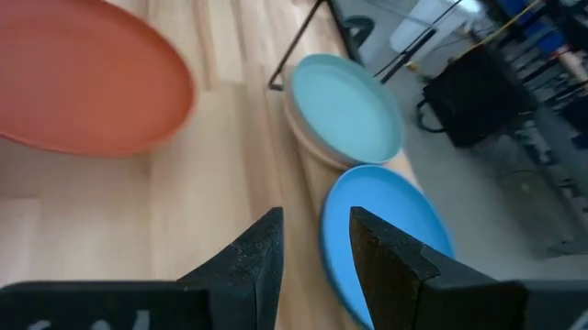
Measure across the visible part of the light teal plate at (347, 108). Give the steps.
Actual size ≈ 18.9 cm
Opposite edges: (298, 66), (396, 153)
Size in the image = √((396 − 298)² + (153 − 66)²) = 131 px
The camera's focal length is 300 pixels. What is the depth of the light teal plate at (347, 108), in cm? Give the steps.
Distance = focal length × actual size ÷ size in the image = 300 × 18.9 ÷ 131 = 43.3 cm
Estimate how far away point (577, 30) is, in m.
2.293
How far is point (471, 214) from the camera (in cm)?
213.6
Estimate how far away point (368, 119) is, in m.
0.474
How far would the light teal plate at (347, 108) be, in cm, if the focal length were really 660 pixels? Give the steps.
Distance = focal length × actual size ÷ size in the image = 660 × 18.9 ÷ 131 = 95.2 cm
